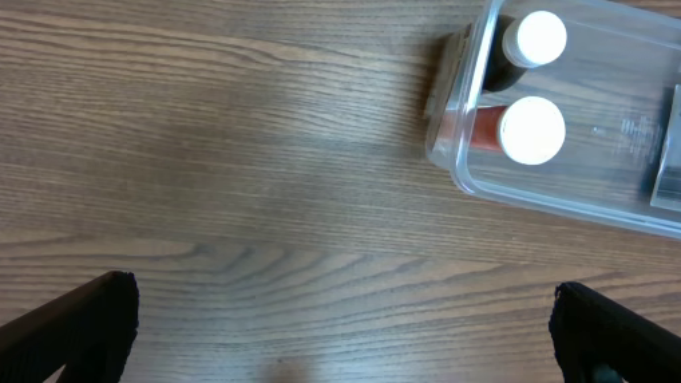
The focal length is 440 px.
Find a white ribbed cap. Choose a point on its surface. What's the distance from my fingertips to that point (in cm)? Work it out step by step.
Where the fingertips would meet: pixel (338, 297), depth ≈ 9.5 cm
White ribbed cap: pixel (535, 35), depth ≈ 23.9 cm
Forward = object depth - fingertip depth = 23.9 - 9.5 = 14.4 cm
Right of the fingertips ≈ 10.7 cm
Down from the fingertips ≈ -9.3 cm
Straight-line distance = √(forward² + right² + down²) = √(14.4² + 10.7² + (-9.3)²) = 20.2 cm
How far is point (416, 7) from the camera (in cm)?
34.9
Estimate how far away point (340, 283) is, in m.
0.353
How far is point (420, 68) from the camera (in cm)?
35.2
